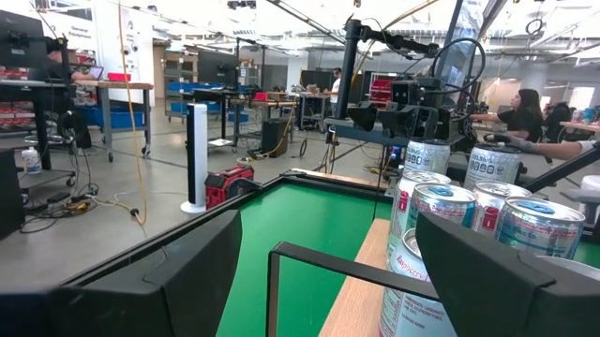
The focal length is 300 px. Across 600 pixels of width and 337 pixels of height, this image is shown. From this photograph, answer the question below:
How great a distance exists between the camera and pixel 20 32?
2.154 m

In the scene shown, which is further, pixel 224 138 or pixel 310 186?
pixel 224 138

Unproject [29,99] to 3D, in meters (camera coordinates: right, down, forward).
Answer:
(-2.169, -0.570, 2.386)

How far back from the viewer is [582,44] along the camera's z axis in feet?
11.842

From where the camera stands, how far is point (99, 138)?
11.303 ft

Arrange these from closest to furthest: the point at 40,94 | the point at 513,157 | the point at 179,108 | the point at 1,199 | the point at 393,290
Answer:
the point at 393,290
the point at 513,157
the point at 1,199
the point at 40,94
the point at 179,108

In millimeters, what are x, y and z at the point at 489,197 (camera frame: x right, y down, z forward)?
(200, 29, 322)

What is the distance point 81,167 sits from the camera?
2.816 meters

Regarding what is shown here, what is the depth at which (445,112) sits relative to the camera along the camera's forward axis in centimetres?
63.3

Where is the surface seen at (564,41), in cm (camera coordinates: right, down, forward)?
(318.4, -157.8, 365.3)

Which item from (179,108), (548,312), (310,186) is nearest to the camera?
(548,312)

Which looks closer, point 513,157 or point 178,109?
point 513,157

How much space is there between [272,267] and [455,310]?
0.291ft

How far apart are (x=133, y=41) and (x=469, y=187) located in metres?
4.627

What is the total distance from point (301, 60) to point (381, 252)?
171.54 inches

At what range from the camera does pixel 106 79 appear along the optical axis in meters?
3.213

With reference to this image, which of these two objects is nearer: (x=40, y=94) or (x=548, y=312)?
(x=548, y=312)

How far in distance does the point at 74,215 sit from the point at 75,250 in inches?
19.10

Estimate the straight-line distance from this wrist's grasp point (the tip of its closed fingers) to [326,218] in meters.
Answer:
0.540

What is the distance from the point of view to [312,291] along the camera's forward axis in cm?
40.2

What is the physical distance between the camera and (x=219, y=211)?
0.588 meters

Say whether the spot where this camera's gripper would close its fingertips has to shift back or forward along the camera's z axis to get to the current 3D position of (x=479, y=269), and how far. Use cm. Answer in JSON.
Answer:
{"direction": "back", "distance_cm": 3.5}

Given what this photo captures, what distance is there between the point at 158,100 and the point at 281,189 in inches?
183.28

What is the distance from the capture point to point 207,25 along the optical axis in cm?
434.9

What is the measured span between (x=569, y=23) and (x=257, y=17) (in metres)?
3.888

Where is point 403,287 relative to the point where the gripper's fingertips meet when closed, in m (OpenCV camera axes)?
(0.033, 0.031, 0.020)

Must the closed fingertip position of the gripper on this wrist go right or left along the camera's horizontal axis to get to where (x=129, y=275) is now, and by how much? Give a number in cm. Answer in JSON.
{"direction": "left", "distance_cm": 4.6}
